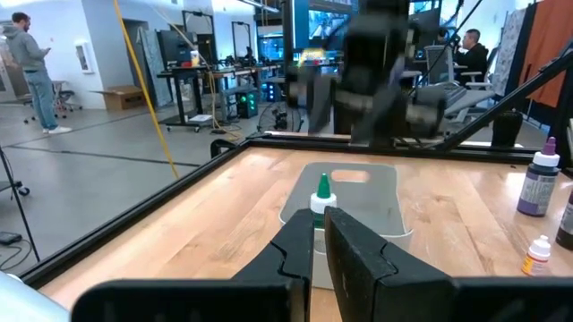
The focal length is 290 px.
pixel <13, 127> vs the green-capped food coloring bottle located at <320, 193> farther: pixel <13, 127>
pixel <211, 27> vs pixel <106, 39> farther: pixel <106, 39>
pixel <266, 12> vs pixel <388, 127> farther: pixel <266, 12>
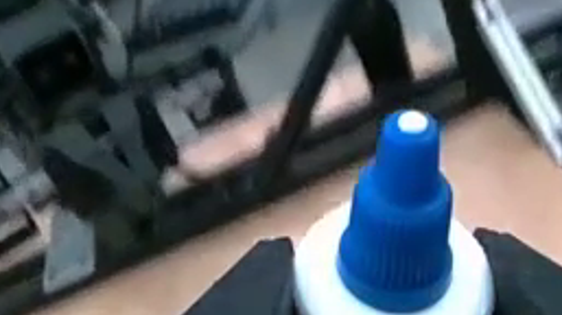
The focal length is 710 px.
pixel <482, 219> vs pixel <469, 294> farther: pixel <482, 219>
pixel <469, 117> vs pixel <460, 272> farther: pixel <469, 117>
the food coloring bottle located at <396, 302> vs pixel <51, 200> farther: pixel <51, 200>
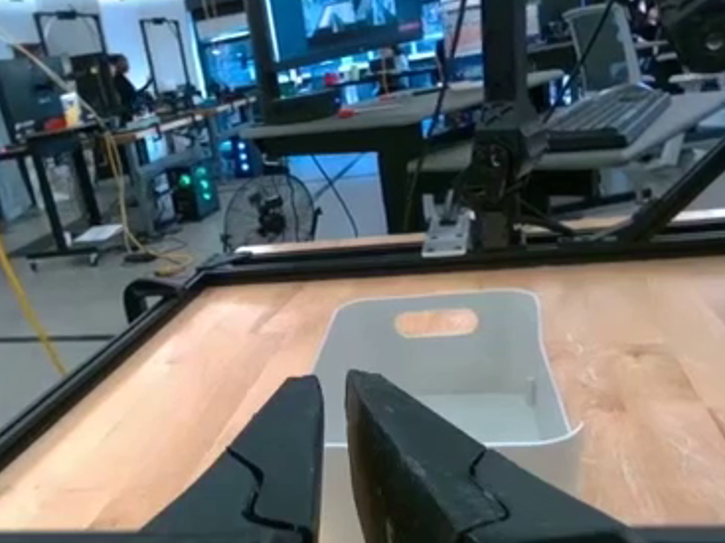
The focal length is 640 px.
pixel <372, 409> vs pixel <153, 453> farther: pixel <153, 453>
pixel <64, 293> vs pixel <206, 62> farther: pixel <206, 62>
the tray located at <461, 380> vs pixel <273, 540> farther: the tray located at <461, 380>
